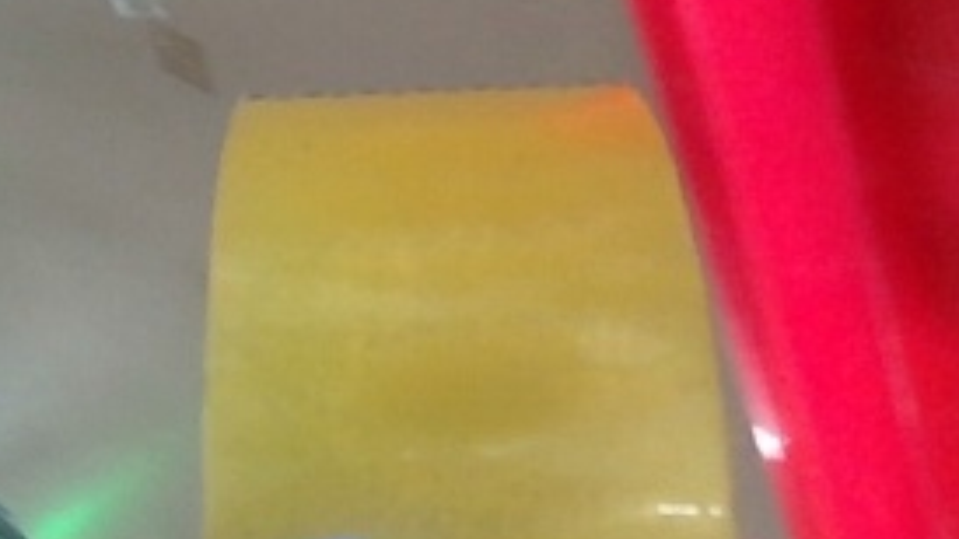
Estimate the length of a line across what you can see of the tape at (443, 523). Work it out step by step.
Actual size ~ 5.0 cm
Edge pixels: (208, 523), (729, 523)
Size in the image = 729 - 208 = 521 px
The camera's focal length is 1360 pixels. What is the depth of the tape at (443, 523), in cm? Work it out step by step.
Depth = focal length * actual size / size in the image = 1360 * 5.0 / 521 = 13.1 cm
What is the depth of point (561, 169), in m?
0.154
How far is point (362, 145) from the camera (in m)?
0.158
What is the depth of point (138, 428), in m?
0.742
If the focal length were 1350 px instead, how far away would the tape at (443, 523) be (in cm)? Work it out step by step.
Depth = focal length * actual size / size in the image = 1350 * 5.0 / 521 = 13.0 cm
